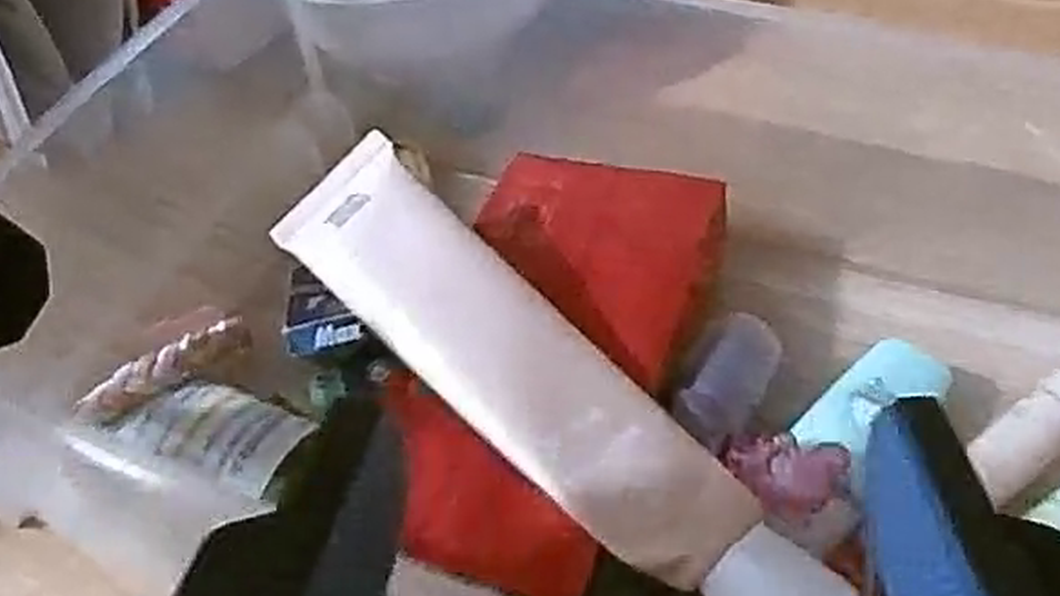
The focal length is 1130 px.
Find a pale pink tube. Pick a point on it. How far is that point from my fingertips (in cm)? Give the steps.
Where the fingertips would meet: pixel (636, 462), depth ≈ 12.9 cm
Pale pink tube: pixel (520, 375), depth ≈ 22.0 cm
Forward = object depth − fingertip depth = 22.0 − 12.9 = 9.1 cm
Right of the fingertips ≈ -2.2 cm
Down from the fingertips ≈ 0.8 cm
Distance = √(forward² + right² + down²) = √(9.1² + (-2.2)² + 0.8²) = 9.4 cm
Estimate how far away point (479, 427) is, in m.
0.216
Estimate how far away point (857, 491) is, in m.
0.226
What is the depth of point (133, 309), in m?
0.268
